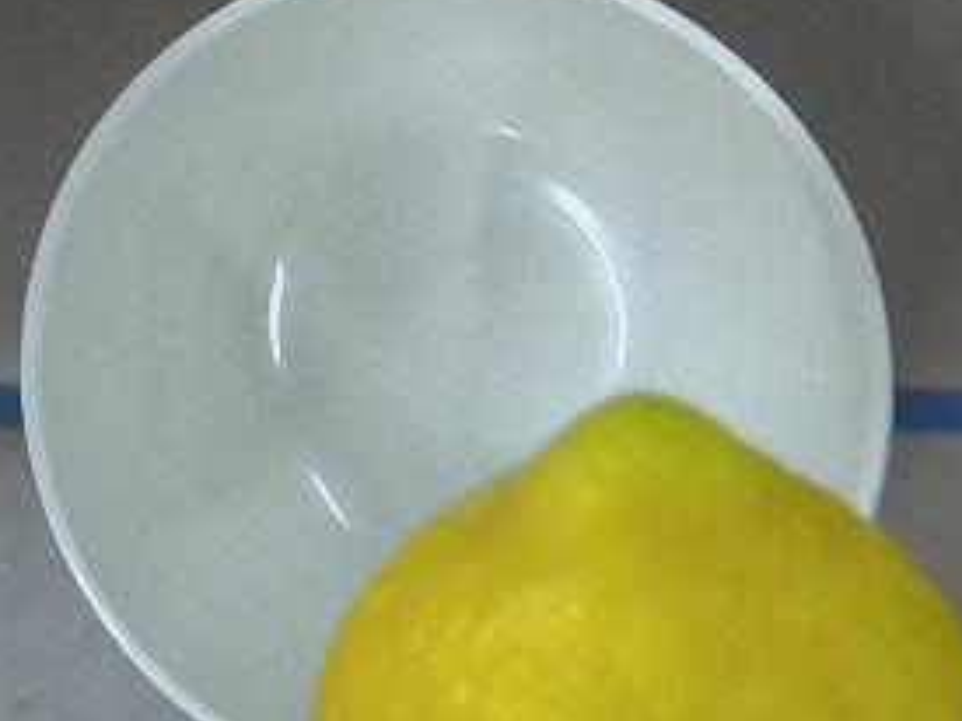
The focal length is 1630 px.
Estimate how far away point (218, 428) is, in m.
0.334
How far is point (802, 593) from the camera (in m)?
0.134
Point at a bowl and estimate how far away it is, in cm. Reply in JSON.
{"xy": [418, 204], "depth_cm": 34.2}
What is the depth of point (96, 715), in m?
0.372
